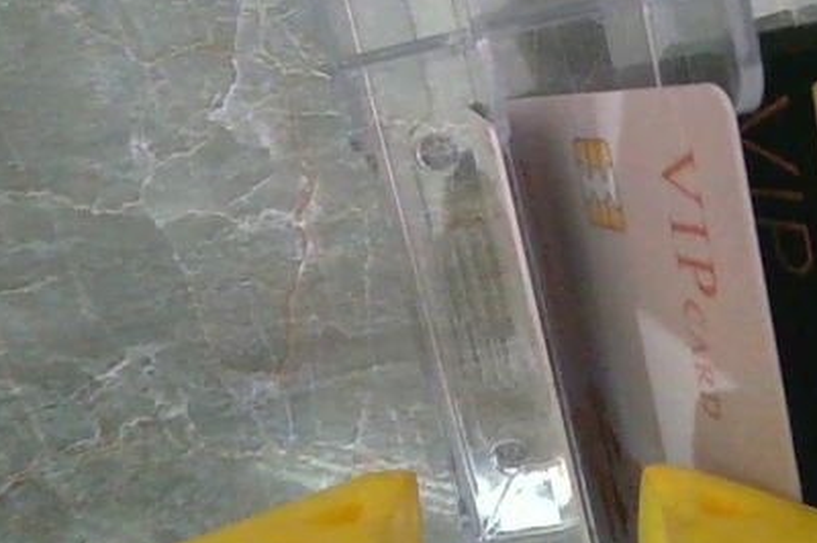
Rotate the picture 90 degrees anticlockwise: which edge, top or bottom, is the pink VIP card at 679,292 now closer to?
top

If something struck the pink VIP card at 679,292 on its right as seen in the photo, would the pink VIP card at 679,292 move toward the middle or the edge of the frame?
the middle

